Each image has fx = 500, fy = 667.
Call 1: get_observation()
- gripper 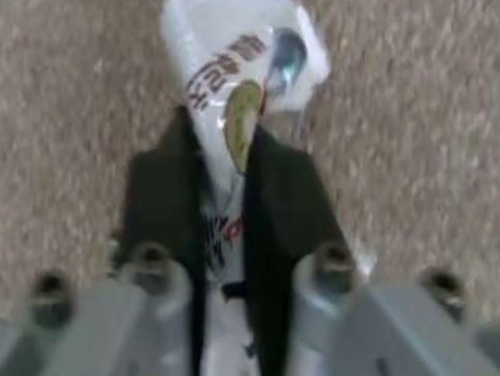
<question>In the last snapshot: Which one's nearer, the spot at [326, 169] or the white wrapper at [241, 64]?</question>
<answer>The white wrapper at [241, 64]</answer>
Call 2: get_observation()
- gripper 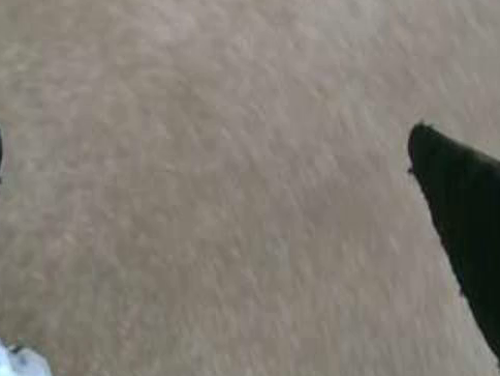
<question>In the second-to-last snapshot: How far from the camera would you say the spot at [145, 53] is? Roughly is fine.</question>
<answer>Around 0.16 metres</answer>
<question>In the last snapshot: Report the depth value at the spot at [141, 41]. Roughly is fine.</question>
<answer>Around 0.40 metres</answer>
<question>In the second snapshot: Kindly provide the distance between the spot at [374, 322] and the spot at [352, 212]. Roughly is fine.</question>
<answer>Around 0.06 metres</answer>
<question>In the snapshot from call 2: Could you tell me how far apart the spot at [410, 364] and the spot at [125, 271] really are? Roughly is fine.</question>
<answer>Around 0.20 metres</answer>
